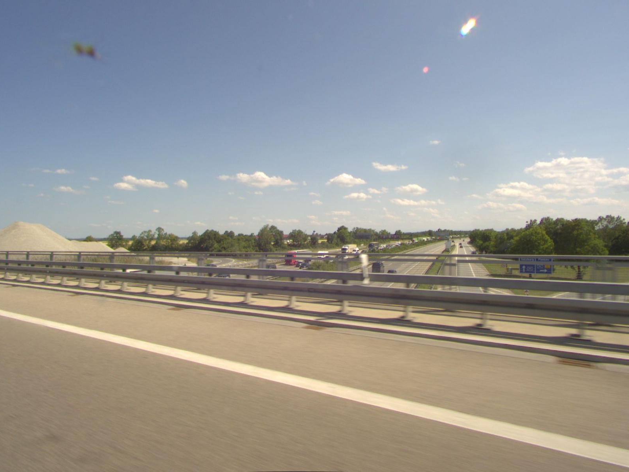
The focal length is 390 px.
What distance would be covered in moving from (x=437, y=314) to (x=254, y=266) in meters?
5.03

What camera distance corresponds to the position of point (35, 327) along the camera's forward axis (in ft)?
22.9

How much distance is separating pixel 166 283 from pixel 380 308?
19.7ft

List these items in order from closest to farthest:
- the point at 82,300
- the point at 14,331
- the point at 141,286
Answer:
the point at 14,331, the point at 82,300, the point at 141,286

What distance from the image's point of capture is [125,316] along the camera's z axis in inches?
324

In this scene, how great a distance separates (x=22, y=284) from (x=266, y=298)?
1108 centimetres

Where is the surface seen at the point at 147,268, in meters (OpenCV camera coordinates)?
(-5.08, 0.94, 11.45)

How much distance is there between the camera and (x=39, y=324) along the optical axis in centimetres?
721

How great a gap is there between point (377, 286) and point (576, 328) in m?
3.63

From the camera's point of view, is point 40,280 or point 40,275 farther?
point 40,275

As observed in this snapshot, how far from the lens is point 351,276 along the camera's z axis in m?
7.88

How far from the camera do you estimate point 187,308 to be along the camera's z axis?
30.5 feet

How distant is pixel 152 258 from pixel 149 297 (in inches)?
106

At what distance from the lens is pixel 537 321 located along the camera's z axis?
696 centimetres

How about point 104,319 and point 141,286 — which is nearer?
point 104,319

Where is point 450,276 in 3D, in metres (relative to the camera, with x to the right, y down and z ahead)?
(2.73, 0.79, 7.91)

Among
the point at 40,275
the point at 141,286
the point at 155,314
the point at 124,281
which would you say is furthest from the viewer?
the point at 40,275

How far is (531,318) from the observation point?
6.15 m

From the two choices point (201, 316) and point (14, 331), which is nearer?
point (14, 331)

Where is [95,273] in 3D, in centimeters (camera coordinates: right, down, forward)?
(-744, 122, 1269)

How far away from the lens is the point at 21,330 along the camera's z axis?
21.9 ft

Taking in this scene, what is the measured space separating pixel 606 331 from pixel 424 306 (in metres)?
2.75

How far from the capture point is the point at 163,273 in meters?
12.7
